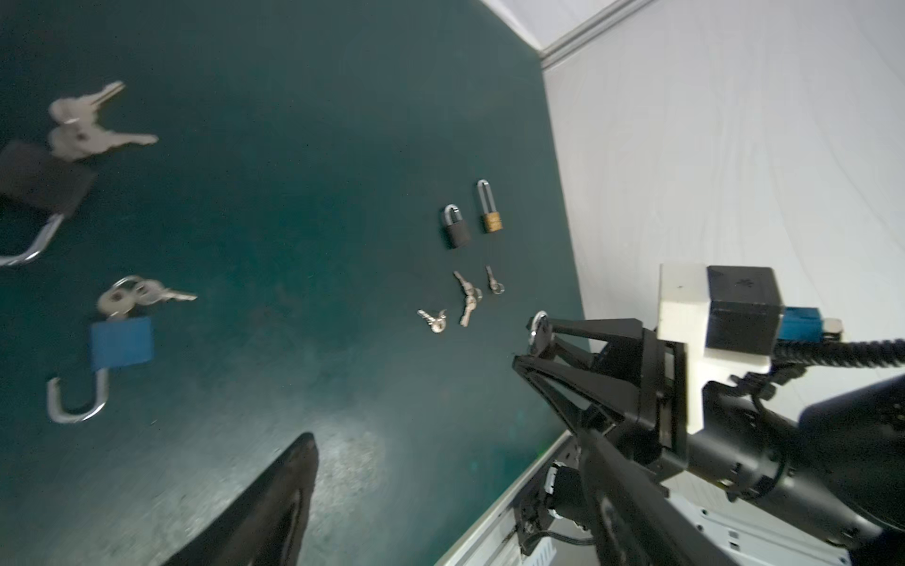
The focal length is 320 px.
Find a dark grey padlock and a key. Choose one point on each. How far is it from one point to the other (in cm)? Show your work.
Dark grey padlock: pixel (457, 228), depth ≈ 40.2 cm
Key: pixel (149, 289), depth ≈ 19.6 cm
Gap in the image plane ≈ 20.7 cm
Depth gap = 40.2 - 19.6 = 20.6 cm
Total distance = sqrt(gap in the image plane^2 + depth gap^2) = sqrt(20.7^2 + 20.6^2) = 29.2 cm
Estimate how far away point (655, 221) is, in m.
0.634
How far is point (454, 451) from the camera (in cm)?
36.2
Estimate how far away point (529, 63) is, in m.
0.667
